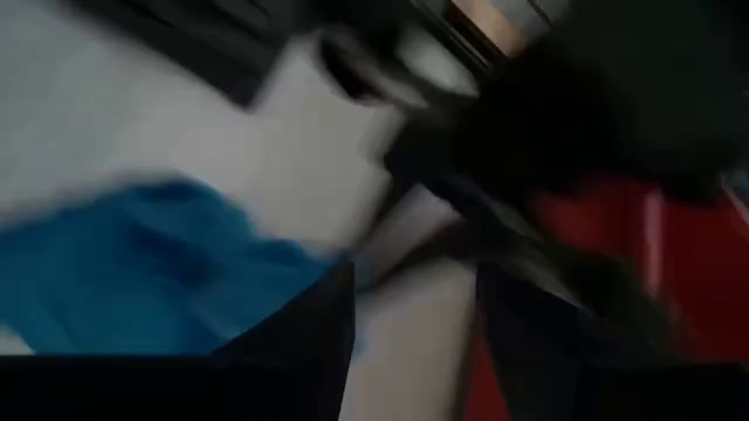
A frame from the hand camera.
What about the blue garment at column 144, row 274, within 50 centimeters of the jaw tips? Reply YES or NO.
YES.
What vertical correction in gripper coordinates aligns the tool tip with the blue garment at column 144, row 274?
Down: 10.8 centimeters.
